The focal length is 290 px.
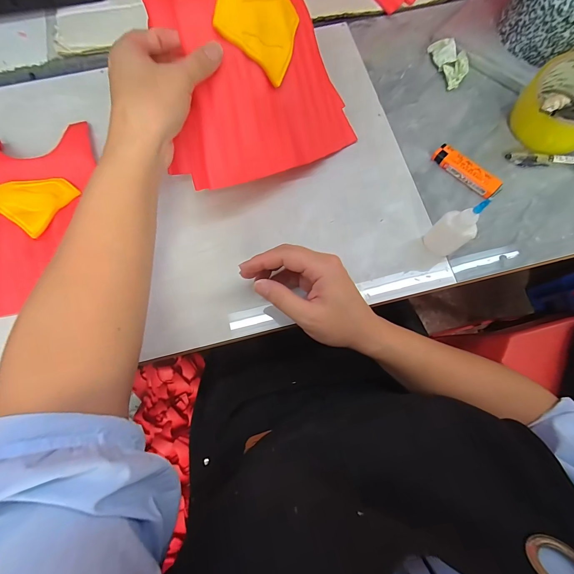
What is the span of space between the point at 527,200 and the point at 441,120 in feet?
0.462

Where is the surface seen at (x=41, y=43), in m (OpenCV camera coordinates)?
(-0.346, -0.344, 0.416)

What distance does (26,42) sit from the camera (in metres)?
0.415

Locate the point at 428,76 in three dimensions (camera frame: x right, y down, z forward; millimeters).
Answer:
(187, -279, 390)

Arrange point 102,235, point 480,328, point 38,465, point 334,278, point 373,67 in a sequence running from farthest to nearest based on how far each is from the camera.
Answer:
point 480,328 → point 373,67 → point 334,278 → point 102,235 → point 38,465

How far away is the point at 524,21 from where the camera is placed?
355 mm

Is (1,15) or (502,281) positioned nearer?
(1,15)

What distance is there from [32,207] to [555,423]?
1.742 feet

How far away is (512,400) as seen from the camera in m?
0.270

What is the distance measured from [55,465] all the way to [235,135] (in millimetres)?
276

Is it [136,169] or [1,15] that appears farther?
[1,15]

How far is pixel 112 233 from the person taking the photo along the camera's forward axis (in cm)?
20.2

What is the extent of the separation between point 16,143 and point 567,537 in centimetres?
61.9

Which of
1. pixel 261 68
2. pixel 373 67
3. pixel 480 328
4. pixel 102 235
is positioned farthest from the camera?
pixel 480 328

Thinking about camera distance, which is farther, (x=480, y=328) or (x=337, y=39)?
(x=480, y=328)

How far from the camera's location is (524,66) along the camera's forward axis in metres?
0.380

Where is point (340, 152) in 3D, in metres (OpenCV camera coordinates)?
(0.065, -0.162, 0.355)

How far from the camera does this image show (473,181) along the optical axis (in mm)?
334

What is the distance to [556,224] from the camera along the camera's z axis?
0.332 metres

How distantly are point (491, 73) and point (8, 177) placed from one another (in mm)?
605

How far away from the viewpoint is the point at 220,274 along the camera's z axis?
0.318 m

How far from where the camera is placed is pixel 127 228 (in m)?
0.210

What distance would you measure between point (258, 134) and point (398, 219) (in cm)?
17.6
